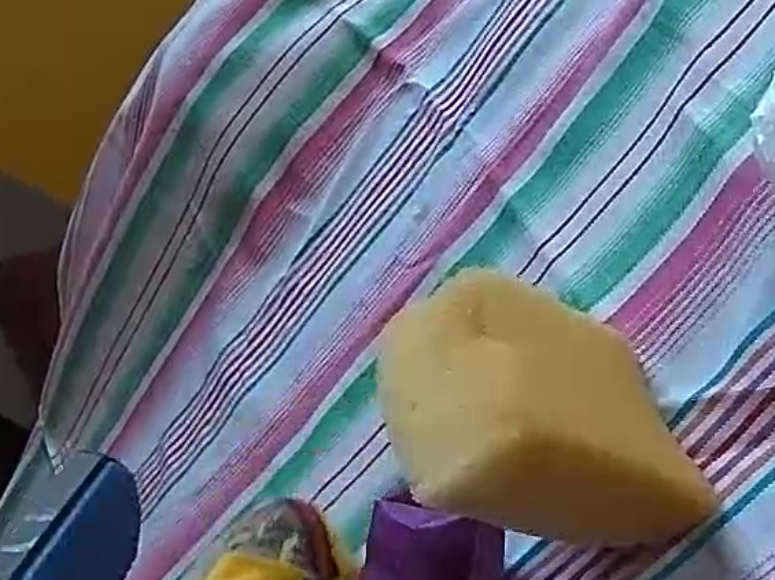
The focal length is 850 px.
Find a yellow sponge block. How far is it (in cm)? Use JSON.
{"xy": [520, 405], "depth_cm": 16.6}
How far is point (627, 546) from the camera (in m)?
0.20
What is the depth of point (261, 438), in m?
0.33
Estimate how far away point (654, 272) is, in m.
0.23
